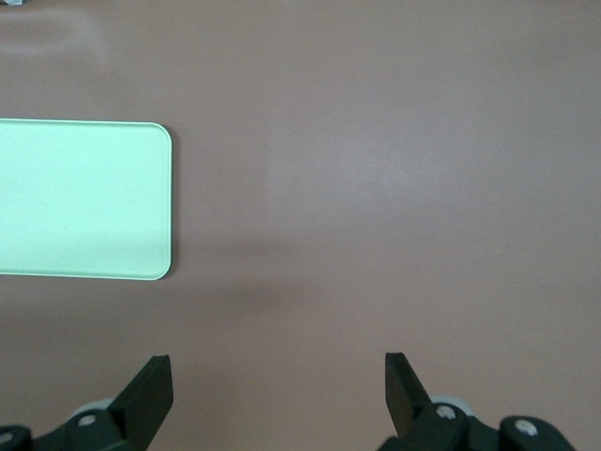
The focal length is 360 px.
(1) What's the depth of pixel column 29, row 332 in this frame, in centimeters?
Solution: Approx. 64.1 centimeters
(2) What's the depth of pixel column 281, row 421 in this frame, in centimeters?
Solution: Approx. 63.7 centimeters
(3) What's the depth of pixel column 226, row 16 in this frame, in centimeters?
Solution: Approx. 58.6 centimeters
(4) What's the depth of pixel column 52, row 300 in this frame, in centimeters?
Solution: Approx. 63.5 centimeters
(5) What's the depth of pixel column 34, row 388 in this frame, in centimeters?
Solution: Approx. 64.9 centimeters
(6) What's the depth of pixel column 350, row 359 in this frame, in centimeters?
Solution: Approx. 62.3 centimeters
